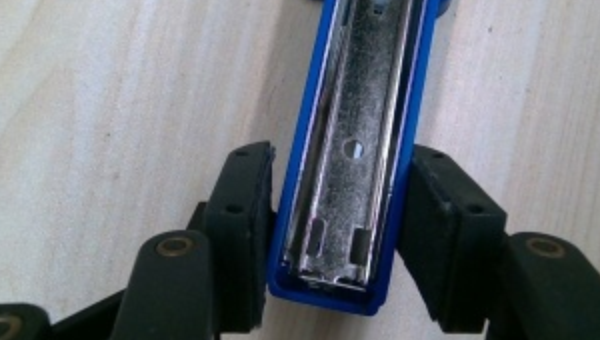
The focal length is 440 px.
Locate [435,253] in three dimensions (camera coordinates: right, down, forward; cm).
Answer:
(2.5, 1.5, 7.8)

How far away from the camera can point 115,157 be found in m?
0.121

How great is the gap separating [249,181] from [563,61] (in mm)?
109

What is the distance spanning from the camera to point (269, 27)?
0.129 meters

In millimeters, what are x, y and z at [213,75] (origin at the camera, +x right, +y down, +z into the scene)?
(-25, -27, 126)

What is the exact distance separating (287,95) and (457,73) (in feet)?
0.169

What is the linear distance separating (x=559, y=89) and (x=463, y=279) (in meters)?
0.088

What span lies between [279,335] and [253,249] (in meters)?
0.052

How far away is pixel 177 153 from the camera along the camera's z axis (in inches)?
4.82

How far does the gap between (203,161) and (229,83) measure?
24 mm

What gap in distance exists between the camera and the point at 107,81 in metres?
0.124

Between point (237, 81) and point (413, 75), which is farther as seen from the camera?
point (237, 81)

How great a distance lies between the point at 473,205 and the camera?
0.074 metres

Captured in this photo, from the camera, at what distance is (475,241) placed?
7.2cm

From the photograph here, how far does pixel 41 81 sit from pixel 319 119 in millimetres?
86

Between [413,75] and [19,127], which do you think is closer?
[413,75]

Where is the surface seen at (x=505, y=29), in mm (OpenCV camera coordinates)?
(63, -43, 132)

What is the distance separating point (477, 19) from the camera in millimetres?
132

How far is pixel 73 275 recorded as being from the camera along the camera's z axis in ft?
0.383

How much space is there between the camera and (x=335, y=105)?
0.087m

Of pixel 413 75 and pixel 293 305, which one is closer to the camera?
pixel 413 75
